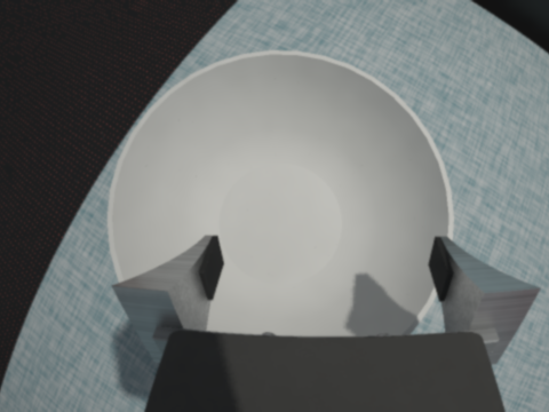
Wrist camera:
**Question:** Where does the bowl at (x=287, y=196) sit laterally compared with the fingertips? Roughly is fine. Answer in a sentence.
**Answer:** To be in line with the bowl at (x=287, y=196), the fingertips should slide 25mm left.

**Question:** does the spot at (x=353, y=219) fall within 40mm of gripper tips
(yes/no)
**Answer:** no

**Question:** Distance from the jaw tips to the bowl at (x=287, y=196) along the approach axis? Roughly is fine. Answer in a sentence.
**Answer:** Moving straight along its axis, the tool tip reaches the level of the bowl at (x=287, y=196) after 80mm.

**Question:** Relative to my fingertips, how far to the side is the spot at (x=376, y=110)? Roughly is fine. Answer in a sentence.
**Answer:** The TCP must translate sideways to align with the spot at (x=376, y=110), by 30mm right.

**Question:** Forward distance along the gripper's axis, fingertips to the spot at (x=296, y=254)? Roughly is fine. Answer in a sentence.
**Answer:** Moving straight along its axis, the tool tip reaches the level of the spot at (x=296, y=254) after 54mm.

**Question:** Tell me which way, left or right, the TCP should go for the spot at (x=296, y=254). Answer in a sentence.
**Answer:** For alignment with the spot at (x=296, y=254), the direction of travel is left.

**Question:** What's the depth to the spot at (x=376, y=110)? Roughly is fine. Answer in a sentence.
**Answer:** The range from the camera to the spot at (x=376, y=110) is 208mm.

